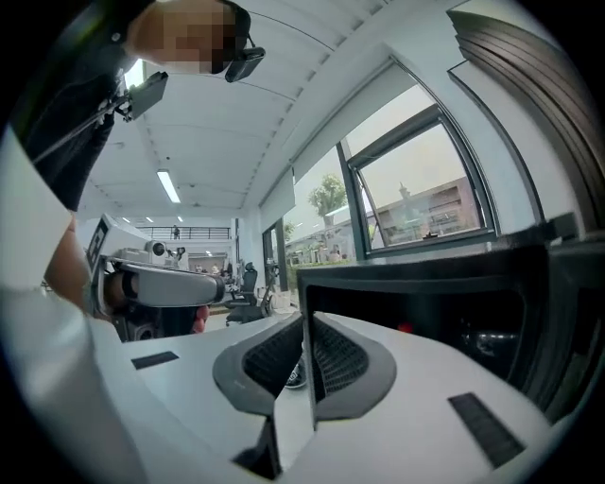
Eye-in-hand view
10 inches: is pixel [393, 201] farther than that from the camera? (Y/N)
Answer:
Y
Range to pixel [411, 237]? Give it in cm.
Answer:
81.8 centimeters
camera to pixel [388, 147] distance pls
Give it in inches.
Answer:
34.1 inches
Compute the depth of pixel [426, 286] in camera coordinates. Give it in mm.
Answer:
110 millimeters
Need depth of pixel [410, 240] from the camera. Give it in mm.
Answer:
825 millimeters
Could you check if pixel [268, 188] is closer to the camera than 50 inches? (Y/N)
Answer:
N
